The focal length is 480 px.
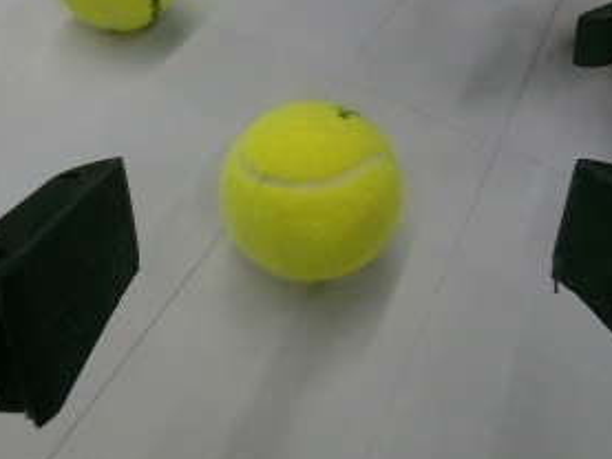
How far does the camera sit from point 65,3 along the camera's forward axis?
0.246 m

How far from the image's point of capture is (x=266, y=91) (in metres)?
0.257

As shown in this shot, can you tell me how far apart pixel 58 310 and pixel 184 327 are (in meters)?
0.116

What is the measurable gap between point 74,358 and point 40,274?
0.016 metres

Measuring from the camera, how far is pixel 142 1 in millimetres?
244

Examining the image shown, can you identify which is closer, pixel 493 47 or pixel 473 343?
pixel 473 343

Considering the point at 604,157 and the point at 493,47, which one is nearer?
the point at 604,157

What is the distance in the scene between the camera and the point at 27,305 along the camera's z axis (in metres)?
0.066

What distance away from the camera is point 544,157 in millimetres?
245

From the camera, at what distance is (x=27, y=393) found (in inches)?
2.67

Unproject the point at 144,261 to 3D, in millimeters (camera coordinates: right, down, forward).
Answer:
(-66, 13, 198)

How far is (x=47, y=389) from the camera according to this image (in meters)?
0.071

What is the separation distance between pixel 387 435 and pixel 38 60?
25.3cm

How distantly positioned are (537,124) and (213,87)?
17.7 cm

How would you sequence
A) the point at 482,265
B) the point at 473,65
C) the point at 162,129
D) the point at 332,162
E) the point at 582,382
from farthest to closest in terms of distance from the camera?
1. the point at 473,65
2. the point at 162,129
3. the point at 482,265
4. the point at 582,382
5. the point at 332,162

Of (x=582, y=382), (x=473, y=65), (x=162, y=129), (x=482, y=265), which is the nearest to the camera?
(x=582, y=382)

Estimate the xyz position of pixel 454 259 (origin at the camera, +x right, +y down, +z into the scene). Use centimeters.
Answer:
(6.5, 1.3, 20.9)

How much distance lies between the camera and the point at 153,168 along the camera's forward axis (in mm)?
224

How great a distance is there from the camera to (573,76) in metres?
0.283

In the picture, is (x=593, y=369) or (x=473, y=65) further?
(x=473, y=65)

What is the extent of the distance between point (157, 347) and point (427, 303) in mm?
107

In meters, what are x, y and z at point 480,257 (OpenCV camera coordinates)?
(0.077, 0.012, 0.210)

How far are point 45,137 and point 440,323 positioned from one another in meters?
0.200
